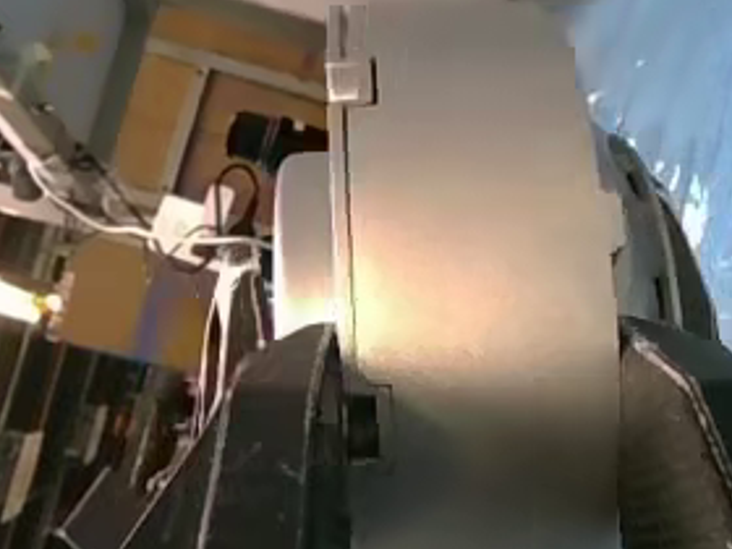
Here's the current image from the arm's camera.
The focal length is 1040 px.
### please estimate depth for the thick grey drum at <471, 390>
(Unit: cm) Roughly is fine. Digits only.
9

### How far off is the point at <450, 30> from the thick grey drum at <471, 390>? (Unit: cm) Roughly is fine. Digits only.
4

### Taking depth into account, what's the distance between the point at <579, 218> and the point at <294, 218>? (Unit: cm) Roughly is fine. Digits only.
3

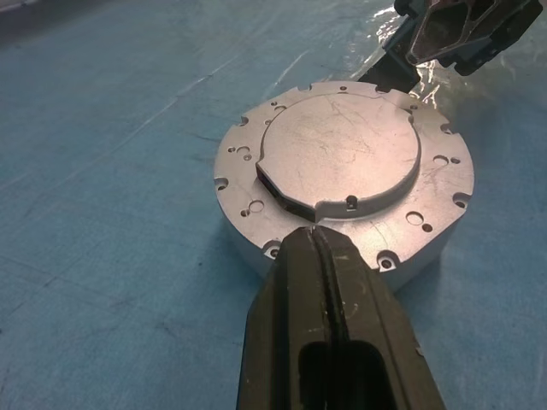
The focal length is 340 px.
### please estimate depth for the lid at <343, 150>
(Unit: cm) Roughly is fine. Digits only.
12

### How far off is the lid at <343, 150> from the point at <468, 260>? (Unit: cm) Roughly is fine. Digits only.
7

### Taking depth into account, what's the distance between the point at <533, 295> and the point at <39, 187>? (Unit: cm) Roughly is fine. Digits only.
25

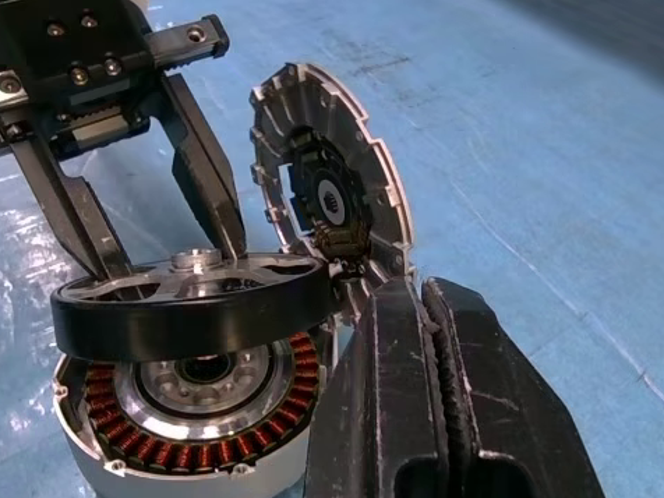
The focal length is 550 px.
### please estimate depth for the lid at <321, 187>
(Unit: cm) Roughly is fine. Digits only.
16

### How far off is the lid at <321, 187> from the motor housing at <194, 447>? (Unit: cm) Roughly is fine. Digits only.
9

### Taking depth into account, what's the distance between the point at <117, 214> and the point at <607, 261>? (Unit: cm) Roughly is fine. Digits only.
26

